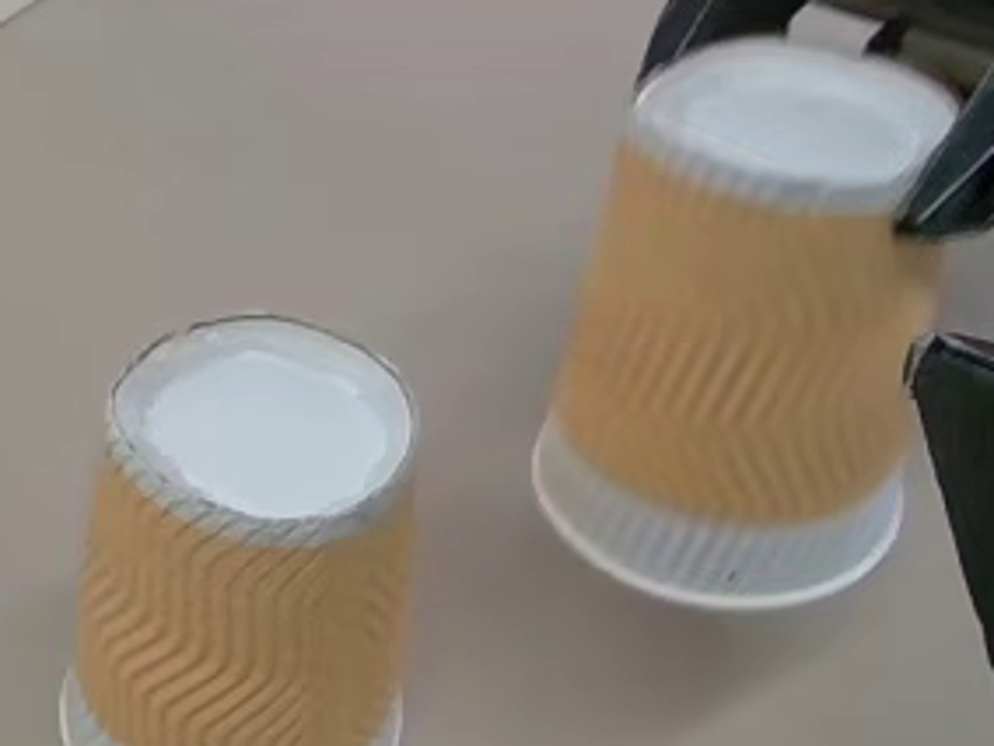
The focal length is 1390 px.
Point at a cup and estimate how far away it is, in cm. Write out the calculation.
Pixel: (729, 425)
Edge pixels: (695, 605), (798, 47)
Apparent size = √((798 − 695)² + (605 − 47)²) = 567 px
Actual size ≈ 11.1 cm
Distance = focal length × actual size ÷ apparent size = 1390 × 11.1 ÷ 567 = 27.2 cm
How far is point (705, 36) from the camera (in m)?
0.279
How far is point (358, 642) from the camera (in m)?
0.238
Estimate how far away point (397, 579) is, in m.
0.240
